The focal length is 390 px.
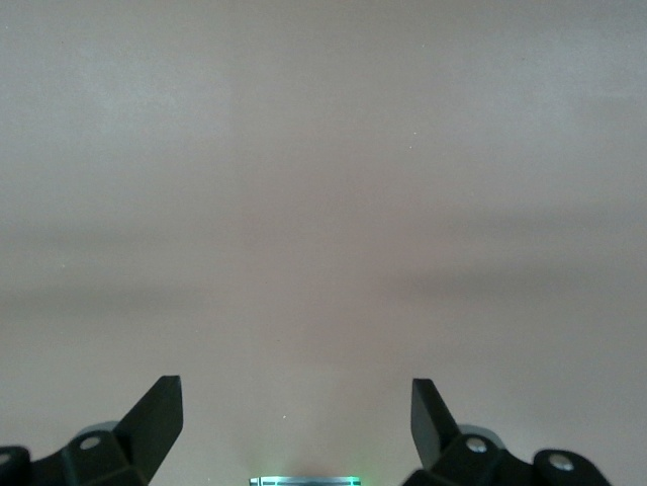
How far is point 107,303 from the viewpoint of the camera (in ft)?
1.968

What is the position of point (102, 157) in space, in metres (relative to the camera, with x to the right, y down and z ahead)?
(-0.312, -0.122, 0.543)

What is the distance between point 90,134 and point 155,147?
3.56 inches

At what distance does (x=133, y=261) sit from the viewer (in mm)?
582

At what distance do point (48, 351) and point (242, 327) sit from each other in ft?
1.049

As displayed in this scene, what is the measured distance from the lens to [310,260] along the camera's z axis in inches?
22.78

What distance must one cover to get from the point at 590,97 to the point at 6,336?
931mm

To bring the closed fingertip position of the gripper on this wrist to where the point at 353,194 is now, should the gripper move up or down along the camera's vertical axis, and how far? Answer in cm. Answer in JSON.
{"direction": "up", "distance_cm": 13.0}

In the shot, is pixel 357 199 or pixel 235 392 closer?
pixel 357 199

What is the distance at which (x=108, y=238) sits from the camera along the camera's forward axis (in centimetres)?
57.3

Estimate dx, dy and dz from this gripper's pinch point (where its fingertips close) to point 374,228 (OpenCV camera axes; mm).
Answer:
(81, -83, 401)

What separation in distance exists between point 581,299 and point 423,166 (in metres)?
0.322

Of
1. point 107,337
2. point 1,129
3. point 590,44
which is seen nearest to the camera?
point 590,44

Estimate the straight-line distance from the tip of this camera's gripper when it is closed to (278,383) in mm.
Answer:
502

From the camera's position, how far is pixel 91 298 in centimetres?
59.7

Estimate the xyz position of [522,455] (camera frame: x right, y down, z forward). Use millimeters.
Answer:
(335, 359, 662)

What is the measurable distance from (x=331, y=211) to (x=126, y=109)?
310mm

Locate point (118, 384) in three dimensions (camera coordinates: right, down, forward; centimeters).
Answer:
(-34.0, 22.9, 63.7)

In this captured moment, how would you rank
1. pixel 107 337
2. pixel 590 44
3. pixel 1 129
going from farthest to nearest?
1. pixel 107 337
2. pixel 1 129
3. pixel 590 44

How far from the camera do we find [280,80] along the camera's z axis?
1.689ft

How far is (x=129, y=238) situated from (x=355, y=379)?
0.408 m

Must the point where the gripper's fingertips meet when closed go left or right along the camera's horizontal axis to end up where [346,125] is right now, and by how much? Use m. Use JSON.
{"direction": "right", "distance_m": 0.038}

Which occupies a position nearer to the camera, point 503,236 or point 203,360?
point 503,236

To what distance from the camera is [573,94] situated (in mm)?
516

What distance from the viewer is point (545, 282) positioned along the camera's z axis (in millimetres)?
584

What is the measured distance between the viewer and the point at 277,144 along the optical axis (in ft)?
1.759

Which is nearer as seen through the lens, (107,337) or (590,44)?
(590,44)
